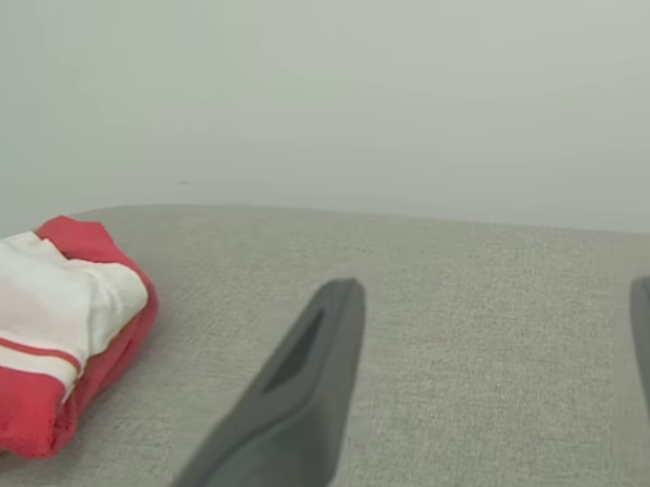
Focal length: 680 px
### Please tell me the depth of the spot at <456, 310> as seen from the camera. (Unit: metres) Roughly is fine. Number only.
0.36

### In this picture, how far from the camera is the spot at <484, 271>, in metres? Roughly is fine. Number only.
0.40

### So which is further, the spot at <479, 200> or the spot at <259, 457>?
spot at <479, 200>

### Which of these two is further from the camera: the spot at <149, 244>, the spot at <168, 334>?
spot at <149, 244>

